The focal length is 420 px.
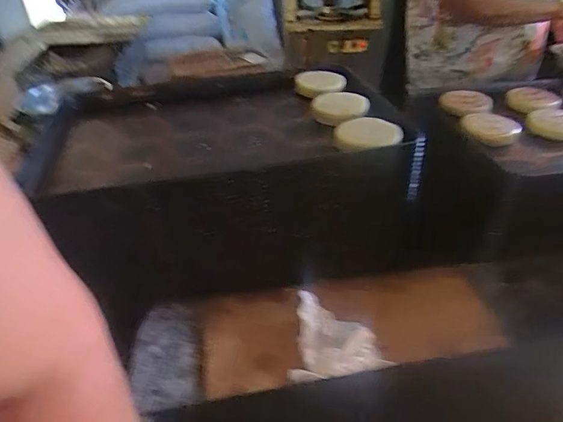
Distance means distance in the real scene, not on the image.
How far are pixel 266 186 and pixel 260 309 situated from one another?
8.04 inches

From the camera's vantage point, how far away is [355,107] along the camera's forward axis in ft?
2.405

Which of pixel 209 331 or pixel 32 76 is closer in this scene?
pixel 209 331

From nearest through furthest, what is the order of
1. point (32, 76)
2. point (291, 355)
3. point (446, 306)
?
point (291, 355) < point (446, 306) < point (32, 76)

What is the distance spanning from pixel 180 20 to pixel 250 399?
2611 mm

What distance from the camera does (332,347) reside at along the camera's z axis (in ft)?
1.855

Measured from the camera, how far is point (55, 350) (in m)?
0.259

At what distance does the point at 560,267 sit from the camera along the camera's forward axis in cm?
70.1

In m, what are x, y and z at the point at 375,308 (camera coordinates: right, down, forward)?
(0.150, 0.156, 0.668)

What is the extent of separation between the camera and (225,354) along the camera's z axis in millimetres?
591

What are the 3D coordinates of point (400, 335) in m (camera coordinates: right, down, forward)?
(0.181, 0.190, 0.633)

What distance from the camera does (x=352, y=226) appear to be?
0.684 meters

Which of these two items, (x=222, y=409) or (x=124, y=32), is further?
(x=124, y=32)

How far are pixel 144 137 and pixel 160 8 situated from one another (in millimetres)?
2197

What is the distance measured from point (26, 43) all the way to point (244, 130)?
1.833 m

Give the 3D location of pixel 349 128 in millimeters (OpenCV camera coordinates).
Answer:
(113, -137, 687)

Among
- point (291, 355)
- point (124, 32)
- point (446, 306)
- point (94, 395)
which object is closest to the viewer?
point (94, 395)

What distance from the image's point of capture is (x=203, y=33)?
2.627 metres

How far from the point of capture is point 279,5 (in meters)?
2.525

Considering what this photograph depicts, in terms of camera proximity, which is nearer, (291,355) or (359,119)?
(291,355)

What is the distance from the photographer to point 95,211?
1.907ft

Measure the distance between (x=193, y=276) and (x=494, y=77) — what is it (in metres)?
0.949

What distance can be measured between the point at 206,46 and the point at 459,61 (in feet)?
6.296
